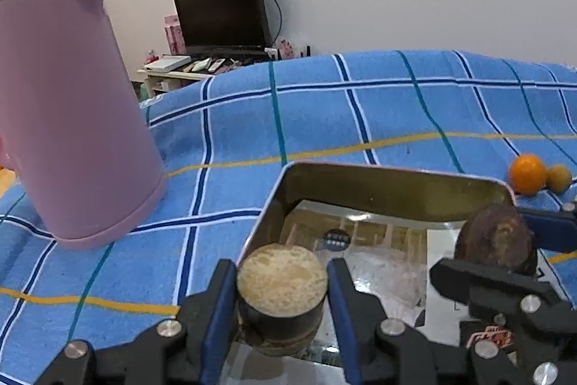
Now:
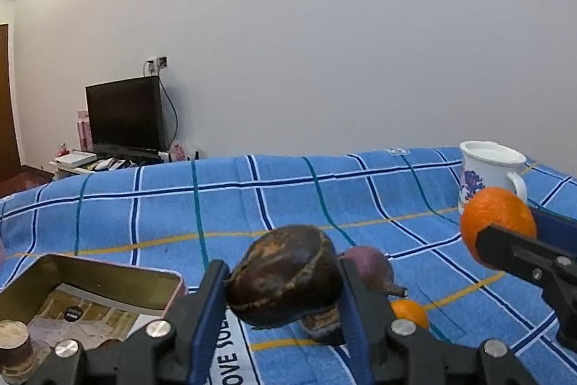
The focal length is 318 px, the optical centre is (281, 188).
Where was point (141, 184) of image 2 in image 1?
[349, 73]
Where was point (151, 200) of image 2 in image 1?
[368, 92]
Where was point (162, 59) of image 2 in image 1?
out of view
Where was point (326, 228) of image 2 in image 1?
[540, 137]
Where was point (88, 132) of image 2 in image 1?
[178, 35]
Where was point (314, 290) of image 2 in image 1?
moved
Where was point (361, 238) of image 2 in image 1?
[571, 151]
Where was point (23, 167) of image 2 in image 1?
hidden
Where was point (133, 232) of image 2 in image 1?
[362, 129]
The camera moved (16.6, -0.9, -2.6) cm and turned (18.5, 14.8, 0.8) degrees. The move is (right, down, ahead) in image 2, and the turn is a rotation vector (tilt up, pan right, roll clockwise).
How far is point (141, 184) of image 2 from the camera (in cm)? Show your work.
Match in image 1: (349, 73)
Lens distortion: too large to triangulate
Depth by eye ≈ 38.3 cm
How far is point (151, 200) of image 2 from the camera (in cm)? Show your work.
Match in image 1: (368, 92)
Lens distortion: too large to triangulate
Depth by eye ≈ 36.8 cm
